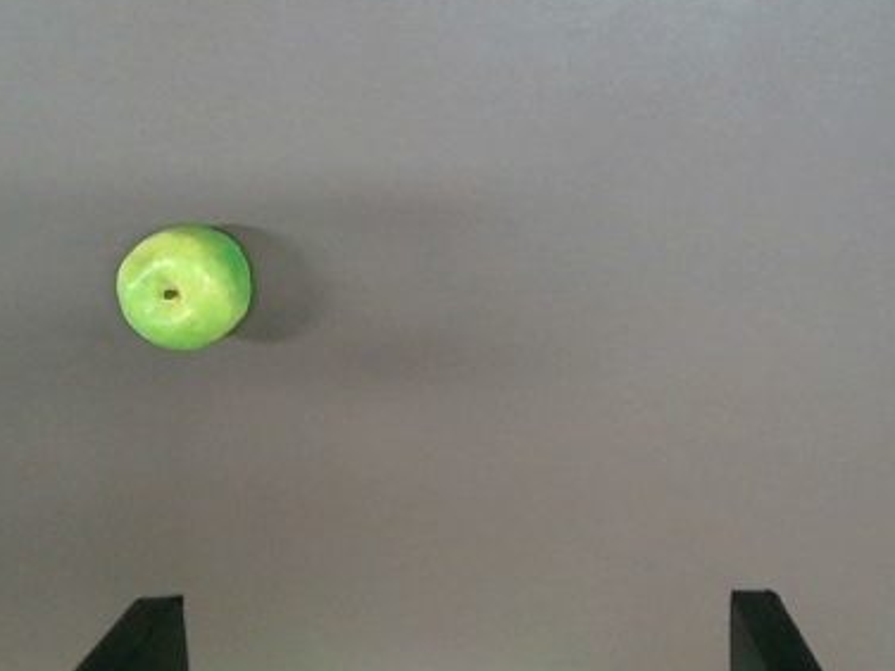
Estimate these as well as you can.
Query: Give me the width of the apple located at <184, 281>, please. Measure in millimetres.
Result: Roughly 81 millimetres
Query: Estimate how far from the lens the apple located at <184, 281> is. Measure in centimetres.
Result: Roughly 57.3 centimetres
